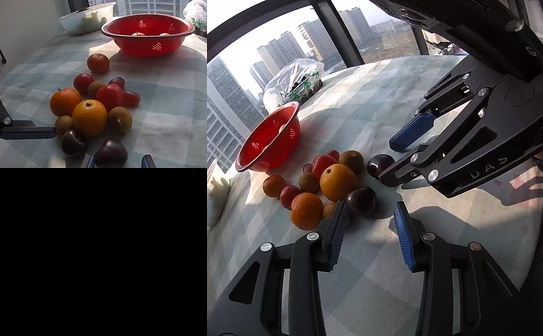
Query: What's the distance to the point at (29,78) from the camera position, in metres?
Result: 0.311 meters
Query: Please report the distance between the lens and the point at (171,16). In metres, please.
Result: 0.318 meters
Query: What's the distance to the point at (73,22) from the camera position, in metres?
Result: 0.464 meters
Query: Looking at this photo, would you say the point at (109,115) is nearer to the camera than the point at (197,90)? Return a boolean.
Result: true
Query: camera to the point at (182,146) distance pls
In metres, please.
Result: 0.115 meters
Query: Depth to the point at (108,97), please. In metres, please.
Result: 0.158 meters
